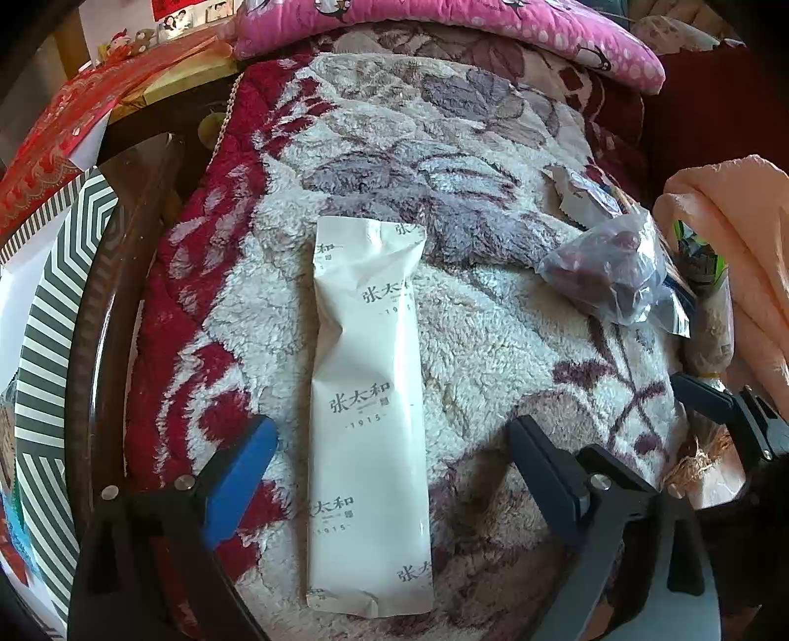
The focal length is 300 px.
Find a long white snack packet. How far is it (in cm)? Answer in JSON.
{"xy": [367, 394], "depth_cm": 9.9}
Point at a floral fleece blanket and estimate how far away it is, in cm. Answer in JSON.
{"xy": [493, 345], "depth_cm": 12.6}
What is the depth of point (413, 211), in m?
0.134
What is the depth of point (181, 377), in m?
0.116
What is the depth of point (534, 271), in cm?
14.3
